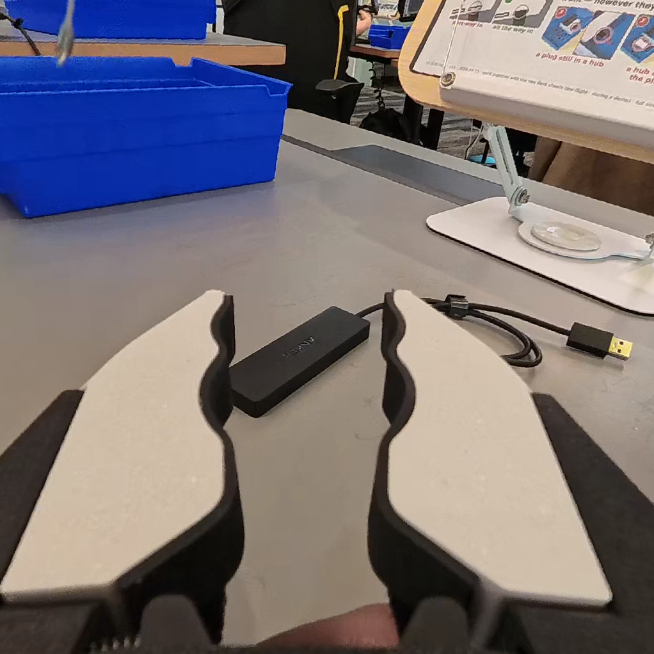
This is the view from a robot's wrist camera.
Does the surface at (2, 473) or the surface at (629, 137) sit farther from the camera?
The surface at (629, 137) is the farther one.
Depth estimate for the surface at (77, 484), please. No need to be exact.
About 7cm from the camera.
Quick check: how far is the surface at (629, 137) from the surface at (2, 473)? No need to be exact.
Close to 39cm.
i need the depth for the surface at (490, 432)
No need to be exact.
8cm.
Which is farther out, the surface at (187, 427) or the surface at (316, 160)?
It's the surface at (316, 160).
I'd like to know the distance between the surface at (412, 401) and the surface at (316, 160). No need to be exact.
I'd say 64cm.
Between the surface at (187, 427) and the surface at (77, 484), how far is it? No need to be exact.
That's roughly 2cm.
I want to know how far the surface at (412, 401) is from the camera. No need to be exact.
Looks like 9cm.
